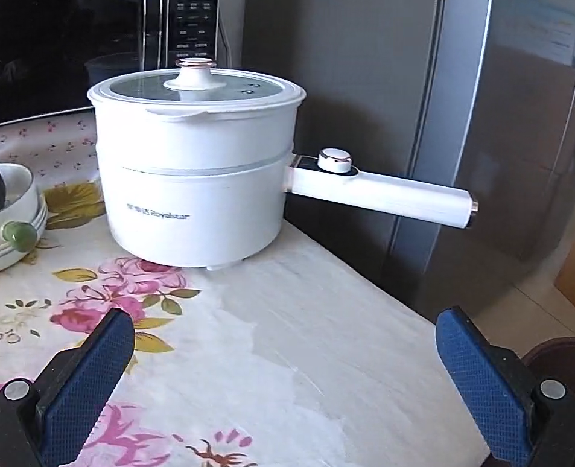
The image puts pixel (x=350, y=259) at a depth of 62 cm.
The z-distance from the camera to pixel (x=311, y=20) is 56 cm.
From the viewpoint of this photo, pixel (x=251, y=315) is 34 cm away.
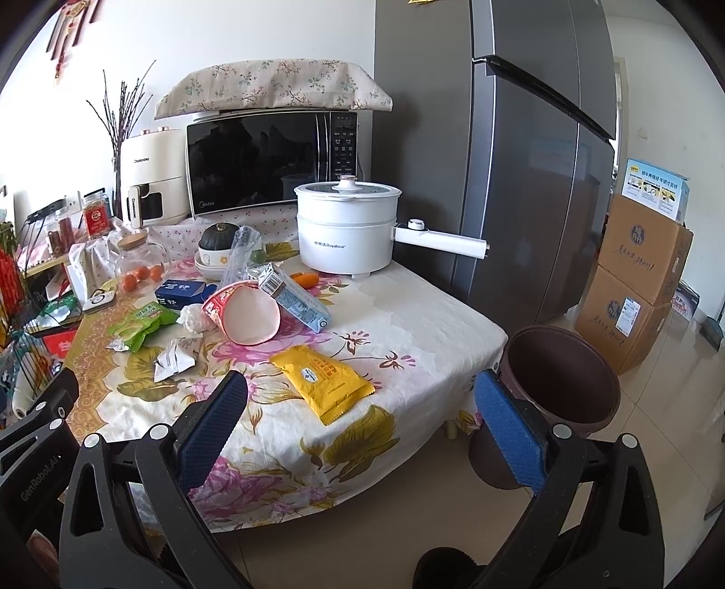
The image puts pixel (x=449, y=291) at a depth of 71 cm.
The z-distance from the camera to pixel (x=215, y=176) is 58 cm.
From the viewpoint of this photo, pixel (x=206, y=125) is 50 cm away.
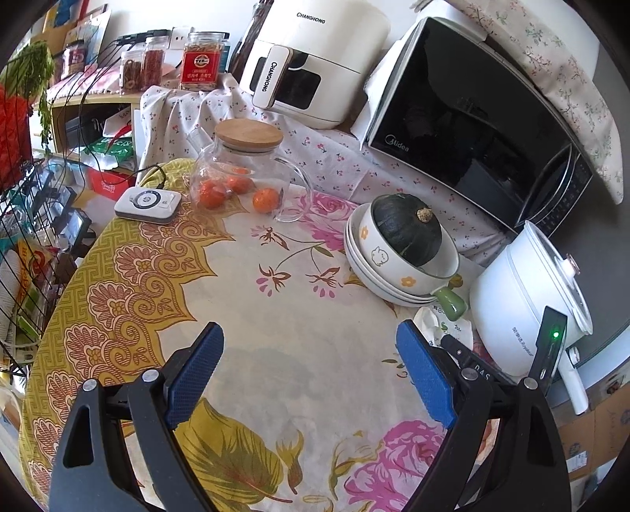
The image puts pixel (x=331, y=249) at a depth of 35 cm.
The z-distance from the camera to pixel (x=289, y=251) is 32 cm.
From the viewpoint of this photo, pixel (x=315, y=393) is 21 cm away.
